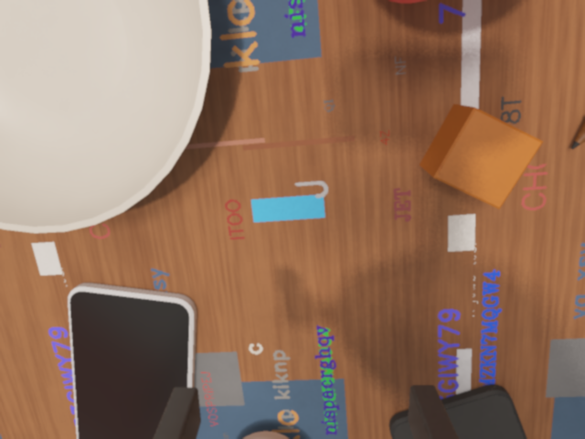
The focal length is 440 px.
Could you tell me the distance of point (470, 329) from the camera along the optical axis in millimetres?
241

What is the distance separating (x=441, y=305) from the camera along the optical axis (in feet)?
0.781

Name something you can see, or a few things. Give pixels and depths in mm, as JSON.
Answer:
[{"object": "block", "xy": [479, 155], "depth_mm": 182}, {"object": "phone", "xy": [128, 358], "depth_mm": 253}, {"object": "bowl", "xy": [94, 104], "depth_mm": 216}]

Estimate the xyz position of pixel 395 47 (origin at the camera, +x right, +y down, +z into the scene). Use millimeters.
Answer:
(47, -79, 202)

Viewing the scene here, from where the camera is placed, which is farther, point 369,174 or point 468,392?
point 468,392

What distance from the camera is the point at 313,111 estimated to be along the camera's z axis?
21.3cm

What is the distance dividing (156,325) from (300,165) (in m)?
0.120

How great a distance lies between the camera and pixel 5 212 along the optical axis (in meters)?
0.201

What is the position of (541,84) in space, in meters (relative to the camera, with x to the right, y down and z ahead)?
(0.115, -0.062, 0.202)

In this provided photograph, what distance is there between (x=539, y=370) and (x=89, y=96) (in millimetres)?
280

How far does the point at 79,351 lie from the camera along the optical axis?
10.01 inches

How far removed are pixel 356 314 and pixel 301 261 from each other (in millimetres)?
44

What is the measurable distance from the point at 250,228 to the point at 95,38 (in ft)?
0.384

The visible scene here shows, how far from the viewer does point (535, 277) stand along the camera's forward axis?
22.9cm

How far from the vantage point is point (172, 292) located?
248 millimetres

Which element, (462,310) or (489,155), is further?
(462,310)

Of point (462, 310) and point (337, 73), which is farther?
point (462, 310)

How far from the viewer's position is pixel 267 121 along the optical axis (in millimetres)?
216
